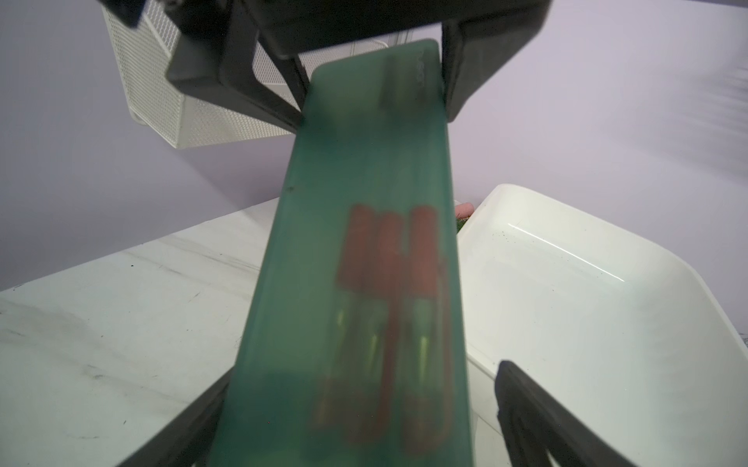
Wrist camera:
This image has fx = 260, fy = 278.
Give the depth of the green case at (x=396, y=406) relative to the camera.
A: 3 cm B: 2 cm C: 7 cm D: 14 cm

C

